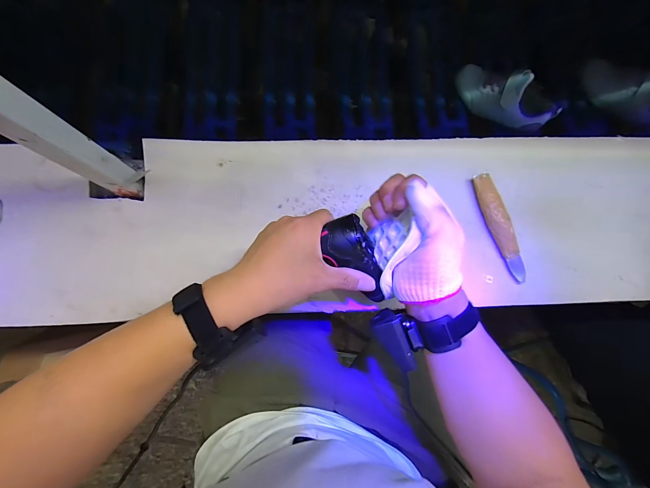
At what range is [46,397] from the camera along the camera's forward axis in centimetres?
21.2

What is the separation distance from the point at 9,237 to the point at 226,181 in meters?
0.30

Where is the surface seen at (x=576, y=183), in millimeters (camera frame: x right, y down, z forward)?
(415, -99, 477)

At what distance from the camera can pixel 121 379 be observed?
0.23 metres

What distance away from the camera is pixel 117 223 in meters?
0.41

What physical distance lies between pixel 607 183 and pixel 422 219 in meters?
0.42

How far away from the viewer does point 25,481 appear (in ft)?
0.64

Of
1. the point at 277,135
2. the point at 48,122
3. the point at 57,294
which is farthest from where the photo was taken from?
the point at 277,135

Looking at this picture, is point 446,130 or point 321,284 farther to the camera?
point 446,130

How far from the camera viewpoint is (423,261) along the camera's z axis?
0.29 m

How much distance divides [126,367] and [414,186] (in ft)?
0.96

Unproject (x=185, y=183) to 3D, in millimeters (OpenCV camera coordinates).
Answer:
(-200, -86, 414)

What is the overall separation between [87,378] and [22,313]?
268 millimetres

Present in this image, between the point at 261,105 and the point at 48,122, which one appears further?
the point at 261,105

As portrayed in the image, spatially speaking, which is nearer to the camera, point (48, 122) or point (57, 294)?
point (48, 122)

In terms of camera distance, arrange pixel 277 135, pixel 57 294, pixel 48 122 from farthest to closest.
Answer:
pixel 277 135
pixel 57 294
pixel 48 122

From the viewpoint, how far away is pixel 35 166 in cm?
39.6

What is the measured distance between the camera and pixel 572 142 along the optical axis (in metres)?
0.47

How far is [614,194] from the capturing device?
0.47 metres

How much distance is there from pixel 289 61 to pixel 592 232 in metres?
0.60

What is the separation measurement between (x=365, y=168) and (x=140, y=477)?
4.101 feet

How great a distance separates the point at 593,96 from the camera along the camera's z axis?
0.56m

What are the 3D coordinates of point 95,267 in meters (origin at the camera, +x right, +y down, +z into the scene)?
(-0.317, 0.032, 0.400)
